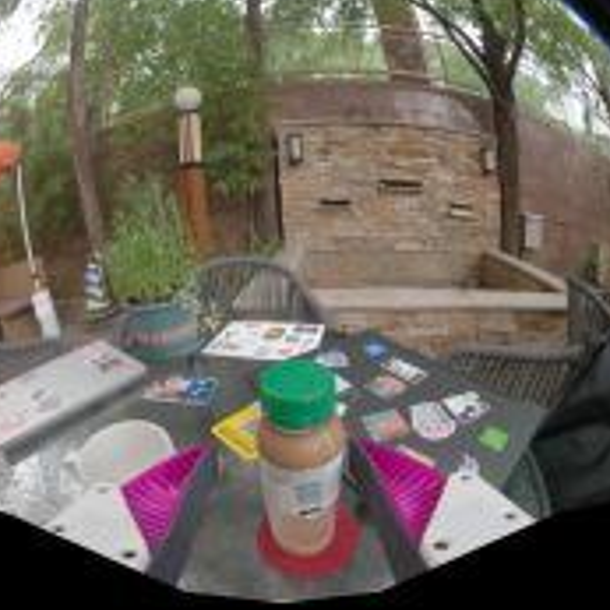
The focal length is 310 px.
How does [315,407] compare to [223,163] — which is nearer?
[315,407]

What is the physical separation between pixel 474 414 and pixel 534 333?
186.2cm

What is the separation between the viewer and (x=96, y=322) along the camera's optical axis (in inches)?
102.25

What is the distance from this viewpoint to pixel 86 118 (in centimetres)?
246.0

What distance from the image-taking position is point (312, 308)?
0.87m

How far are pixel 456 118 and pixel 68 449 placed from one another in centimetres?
408.3

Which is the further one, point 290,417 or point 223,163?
point 223,163

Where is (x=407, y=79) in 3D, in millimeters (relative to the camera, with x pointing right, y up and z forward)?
(1256, 2663, 2717)

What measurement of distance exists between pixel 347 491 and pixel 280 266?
89.7 centimetres

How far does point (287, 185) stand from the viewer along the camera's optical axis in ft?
10.05

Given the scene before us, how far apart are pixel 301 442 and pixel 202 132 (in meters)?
2.88

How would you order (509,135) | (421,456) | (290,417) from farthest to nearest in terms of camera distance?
(509,135) > (421,456) > (290,417)

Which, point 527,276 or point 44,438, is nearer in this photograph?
point 44,438

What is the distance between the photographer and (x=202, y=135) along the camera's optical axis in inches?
92.85

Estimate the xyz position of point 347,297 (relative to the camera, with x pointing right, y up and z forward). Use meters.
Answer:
(0.238, 0.041, 1.718)

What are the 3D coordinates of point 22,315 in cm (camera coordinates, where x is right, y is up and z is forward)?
(-298.1, -5.5, 221.7)

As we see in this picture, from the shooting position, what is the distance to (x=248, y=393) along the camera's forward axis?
429mm

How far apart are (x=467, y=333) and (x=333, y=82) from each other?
2.95 meters

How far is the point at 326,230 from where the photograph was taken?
3.23 metres

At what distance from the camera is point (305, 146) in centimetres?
290.6

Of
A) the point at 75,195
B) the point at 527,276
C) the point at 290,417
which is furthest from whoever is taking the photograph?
the point at 75,195

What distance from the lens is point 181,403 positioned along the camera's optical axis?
400mm

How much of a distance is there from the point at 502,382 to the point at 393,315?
3.503 feet
